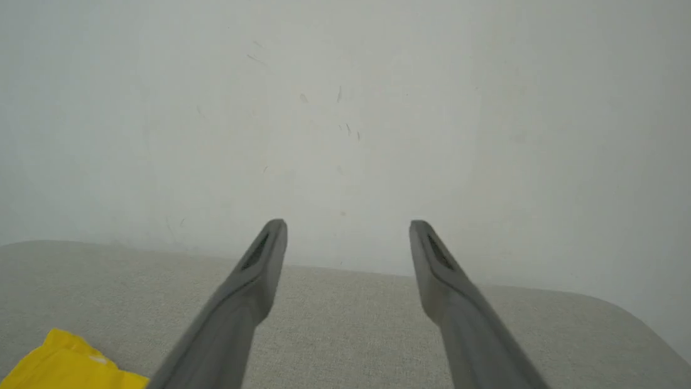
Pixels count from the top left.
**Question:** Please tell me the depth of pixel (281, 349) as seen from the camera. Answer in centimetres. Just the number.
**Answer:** 29.4

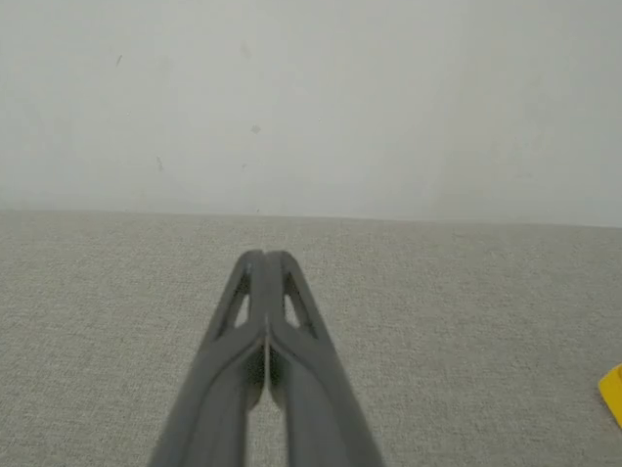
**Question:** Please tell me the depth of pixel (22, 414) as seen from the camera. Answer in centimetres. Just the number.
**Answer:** 22.6

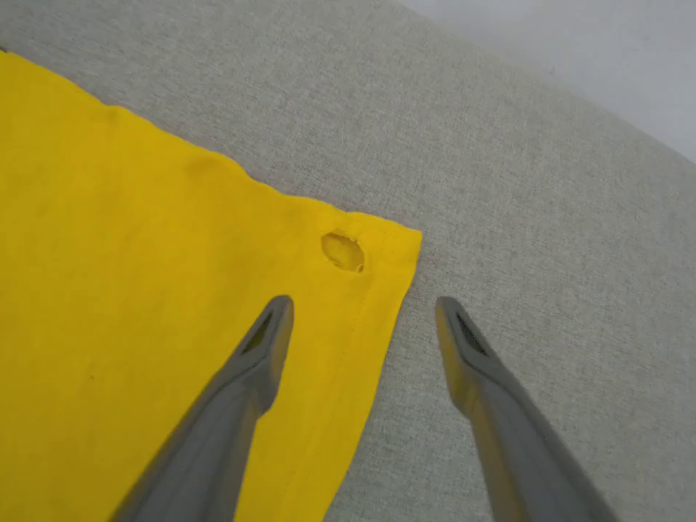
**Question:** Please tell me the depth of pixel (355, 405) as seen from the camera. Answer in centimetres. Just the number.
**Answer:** 14.2

